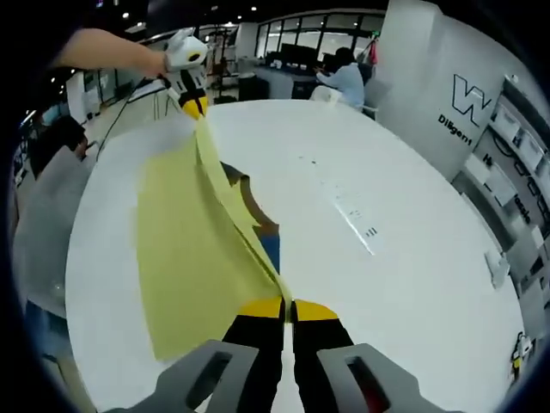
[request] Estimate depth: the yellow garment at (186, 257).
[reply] 210 mm
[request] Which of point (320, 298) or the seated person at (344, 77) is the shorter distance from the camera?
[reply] point (320, 298)
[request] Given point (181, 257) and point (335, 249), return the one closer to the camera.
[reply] point (181, 257)
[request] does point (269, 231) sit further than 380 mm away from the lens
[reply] no
